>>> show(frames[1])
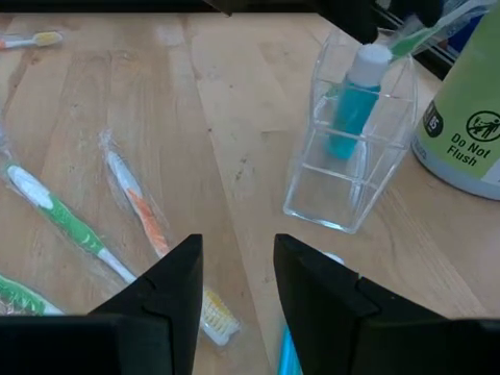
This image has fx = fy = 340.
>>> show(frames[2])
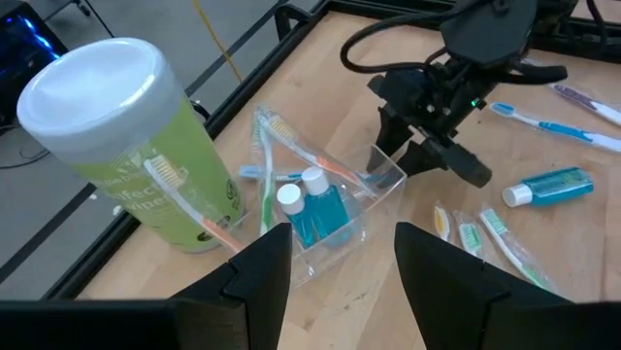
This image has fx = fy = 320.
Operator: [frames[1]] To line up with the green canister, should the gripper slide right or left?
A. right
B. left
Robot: A
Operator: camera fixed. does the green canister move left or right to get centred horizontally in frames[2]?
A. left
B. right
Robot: B
